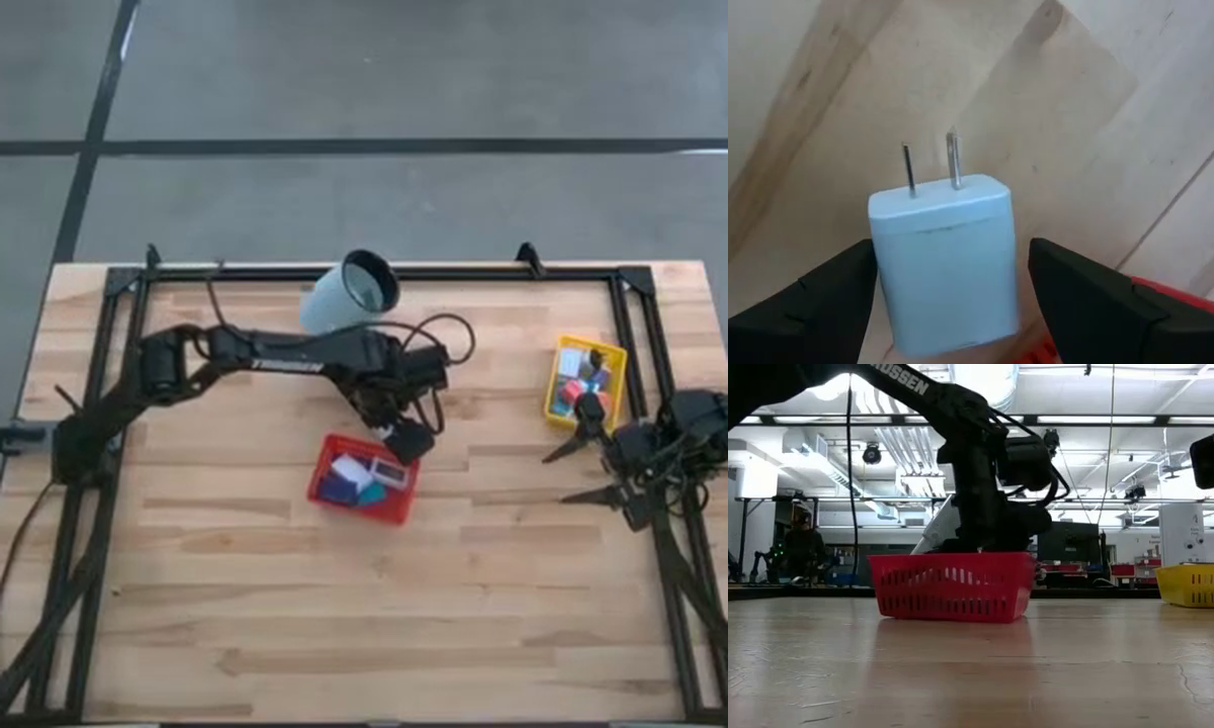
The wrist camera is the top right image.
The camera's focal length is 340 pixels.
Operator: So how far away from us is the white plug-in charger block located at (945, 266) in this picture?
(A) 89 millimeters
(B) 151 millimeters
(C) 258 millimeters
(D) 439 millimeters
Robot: A
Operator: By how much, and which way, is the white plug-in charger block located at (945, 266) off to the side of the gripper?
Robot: 5 millimeters to the left
